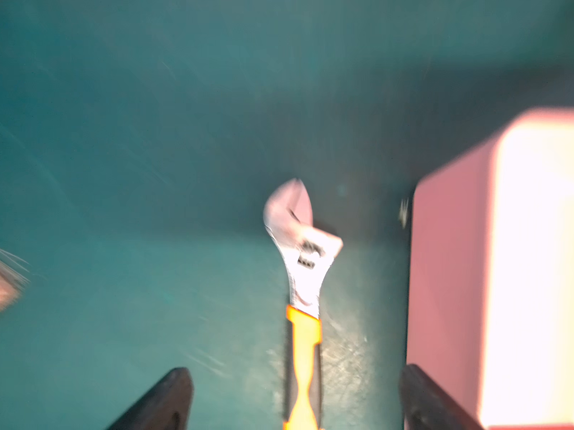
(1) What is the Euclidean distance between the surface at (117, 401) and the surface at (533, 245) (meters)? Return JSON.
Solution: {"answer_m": 0.338}
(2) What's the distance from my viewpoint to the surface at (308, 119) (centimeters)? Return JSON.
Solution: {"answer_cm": 17.9}
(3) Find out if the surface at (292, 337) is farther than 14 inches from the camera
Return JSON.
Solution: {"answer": false}
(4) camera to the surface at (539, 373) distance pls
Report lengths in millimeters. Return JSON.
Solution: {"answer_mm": 172}
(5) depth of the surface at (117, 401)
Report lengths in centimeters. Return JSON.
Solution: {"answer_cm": 19.1}
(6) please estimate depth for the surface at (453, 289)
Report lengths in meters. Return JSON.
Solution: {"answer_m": 0.116}
